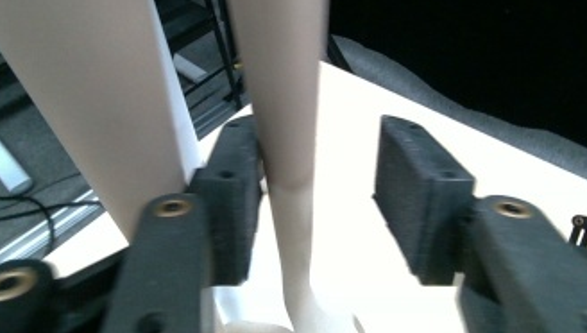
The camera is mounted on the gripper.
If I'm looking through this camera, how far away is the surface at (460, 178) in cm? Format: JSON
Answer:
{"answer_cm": 8.0}
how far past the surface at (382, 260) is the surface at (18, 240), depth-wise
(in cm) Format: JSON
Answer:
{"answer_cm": 74.5}
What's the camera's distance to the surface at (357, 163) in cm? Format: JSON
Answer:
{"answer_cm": 50.0}
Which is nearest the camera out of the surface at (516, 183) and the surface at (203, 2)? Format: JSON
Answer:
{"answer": "surface at (516, 183)"}
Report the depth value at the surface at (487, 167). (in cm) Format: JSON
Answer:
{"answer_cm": 49.5}
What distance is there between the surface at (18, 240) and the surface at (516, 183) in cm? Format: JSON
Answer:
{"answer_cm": 130.1}
